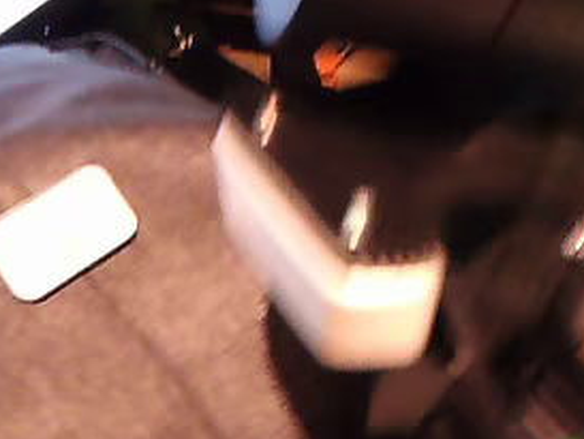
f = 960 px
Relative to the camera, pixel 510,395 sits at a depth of 254 mm.
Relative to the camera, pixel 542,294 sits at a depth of 247 mm.
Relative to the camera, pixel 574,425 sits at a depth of 244 mm.
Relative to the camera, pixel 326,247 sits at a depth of 204 mm.
